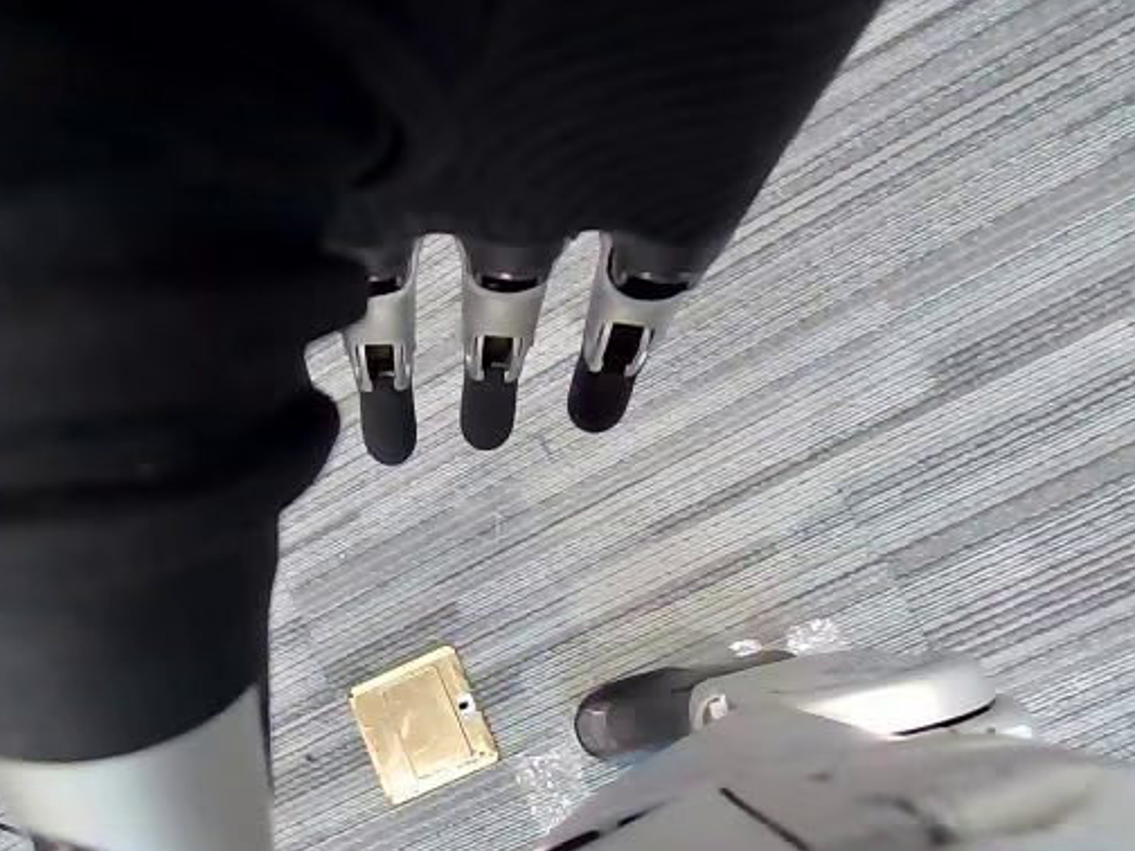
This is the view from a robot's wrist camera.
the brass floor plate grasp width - 113 millimeters.
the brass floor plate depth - 630 millimeters.
